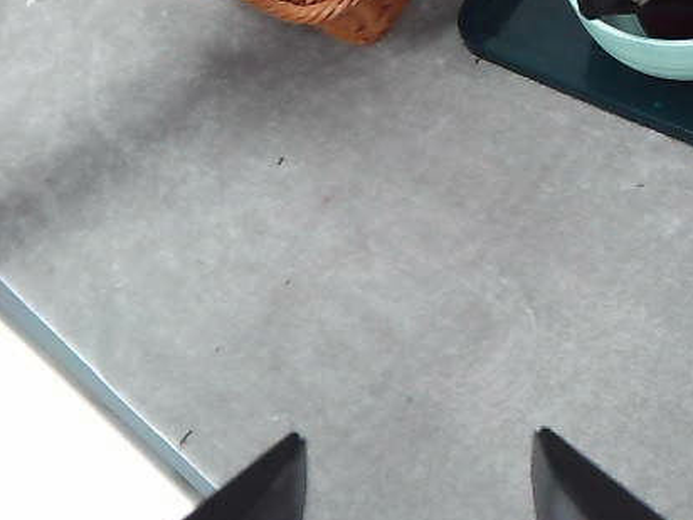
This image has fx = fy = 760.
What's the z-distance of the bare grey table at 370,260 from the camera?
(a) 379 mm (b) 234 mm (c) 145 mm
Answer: a
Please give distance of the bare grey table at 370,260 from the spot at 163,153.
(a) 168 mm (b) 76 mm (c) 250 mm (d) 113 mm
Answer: a
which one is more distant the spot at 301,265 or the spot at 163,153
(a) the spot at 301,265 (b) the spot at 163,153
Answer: b
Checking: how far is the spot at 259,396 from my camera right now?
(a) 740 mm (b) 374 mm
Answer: b
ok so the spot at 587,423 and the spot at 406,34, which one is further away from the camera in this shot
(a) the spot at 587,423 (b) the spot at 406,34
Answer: b
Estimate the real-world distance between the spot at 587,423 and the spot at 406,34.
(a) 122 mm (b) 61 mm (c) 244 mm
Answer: c
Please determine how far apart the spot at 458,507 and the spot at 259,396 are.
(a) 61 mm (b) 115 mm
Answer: b
